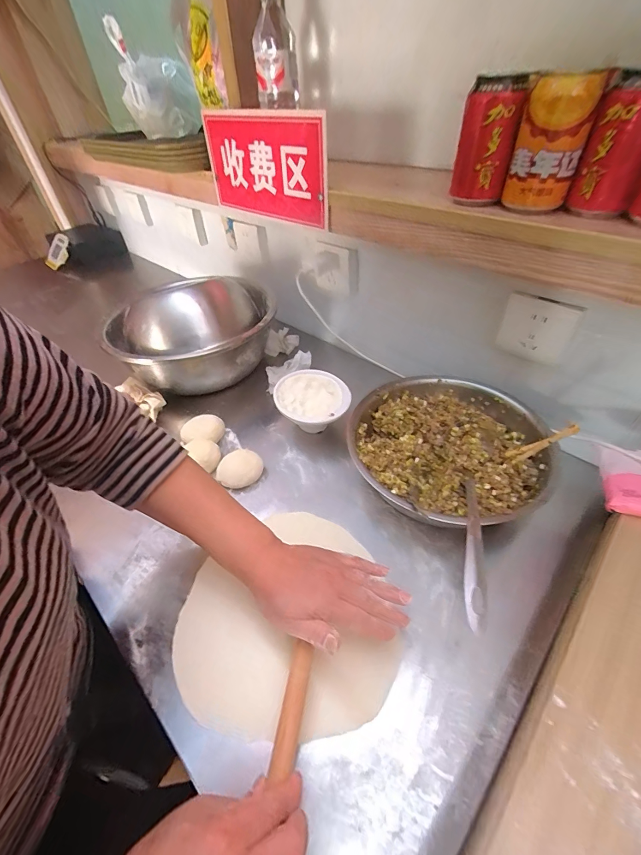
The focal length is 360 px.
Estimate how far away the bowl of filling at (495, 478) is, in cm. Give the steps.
Edge pixels: (348, 453), (556, 453)
Physical span ≈ 28.4 cm
Span in the image = 556 − 348 = 208 px
Depth = focal length × physical span ÷ span in the image = 360 × 28.4 ÷ 208 = 49.2 cm
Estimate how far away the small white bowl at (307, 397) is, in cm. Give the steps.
Edge pixels: (272, 398), (351, 398)
Physical span ≈ 13.2 cm
Span in the image = 351 − 272 = 79 px
Depth = focal length × physical span ÷ span in the image = 360 × 13.2 ÷ 79 = 60.2 cm
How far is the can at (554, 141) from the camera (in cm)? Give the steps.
Edge pixels: (573, 73), (525, 211)
Physical span ≈ 15.2 cm
Span in the image = √((573 − 525)² + (211 − 73)²) = 146 px
Depth = focal length × physical span ÷ span in the image = 360 × 15.2 ÷ 146 = 37.5 cm
